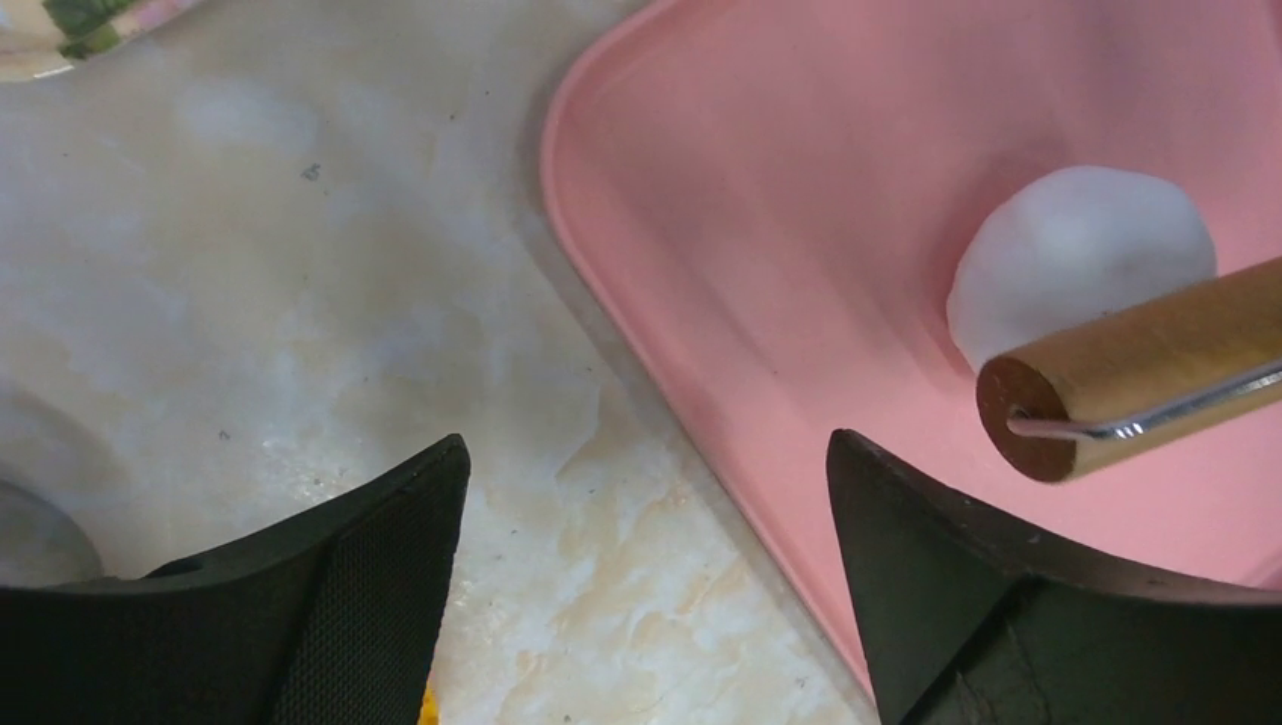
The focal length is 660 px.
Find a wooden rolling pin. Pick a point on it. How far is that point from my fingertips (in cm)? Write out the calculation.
Where the fingertips would meet: pixel (651, 447), depth ~ 14.9 cm
Wooden rolling pin: pixel (1124, 384), depth ~ 12.1 cm
Forward = object depth - fingertip depth = 12.1 - 14.9 = -2.8 cm
Right of the fingertips ~ 8.9 cm
Down from the fingertips ~ -1.5 cm
Straight-line distance = sqrt(forward**2 + right**2 + down**2) = sqrt((-2.8)**2 + 8.9**2 + (-1.5)**2) = 9.4 cm
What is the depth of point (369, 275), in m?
0.151
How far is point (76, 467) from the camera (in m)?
0.144
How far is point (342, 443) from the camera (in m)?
0.158
